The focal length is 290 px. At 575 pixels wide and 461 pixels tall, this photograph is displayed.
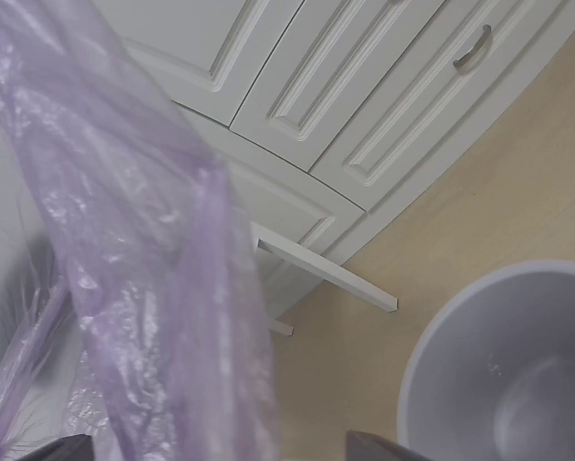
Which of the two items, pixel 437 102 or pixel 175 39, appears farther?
pixel 437 102

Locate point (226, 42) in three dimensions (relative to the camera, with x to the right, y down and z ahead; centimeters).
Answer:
(-8.5, -31.9, 44.9)

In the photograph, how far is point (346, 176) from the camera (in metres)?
0.638

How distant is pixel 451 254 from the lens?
0.555 m

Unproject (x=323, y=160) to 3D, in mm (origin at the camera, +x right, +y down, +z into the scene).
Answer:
(75, -142, 609)

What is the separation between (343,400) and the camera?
1.901 feet

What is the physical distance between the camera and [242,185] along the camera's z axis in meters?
0.629

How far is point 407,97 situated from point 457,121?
0.132 meters

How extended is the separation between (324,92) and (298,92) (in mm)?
47

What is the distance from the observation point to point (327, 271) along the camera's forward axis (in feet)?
1.686

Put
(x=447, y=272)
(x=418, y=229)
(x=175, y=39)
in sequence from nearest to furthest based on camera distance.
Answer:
(x=175, y=39)
(x=447, y=272)
(x=418, y=229)

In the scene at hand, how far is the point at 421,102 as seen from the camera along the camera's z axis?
0.544 metres

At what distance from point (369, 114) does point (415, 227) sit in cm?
26.9

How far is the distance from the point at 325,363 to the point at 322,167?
0.463 metres

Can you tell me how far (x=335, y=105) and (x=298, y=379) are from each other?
26.07 inches

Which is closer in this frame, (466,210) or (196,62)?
(196,62)

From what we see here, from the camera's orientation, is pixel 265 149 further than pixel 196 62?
Yes

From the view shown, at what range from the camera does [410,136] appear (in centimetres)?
59.0

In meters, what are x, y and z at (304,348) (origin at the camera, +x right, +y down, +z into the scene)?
(0.059, 0.326, 0.779)

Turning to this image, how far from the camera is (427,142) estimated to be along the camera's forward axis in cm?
59.7

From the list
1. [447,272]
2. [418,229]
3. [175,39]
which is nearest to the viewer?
[175,39]

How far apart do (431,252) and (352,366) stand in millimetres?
298

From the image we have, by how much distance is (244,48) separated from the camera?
18.06 inches
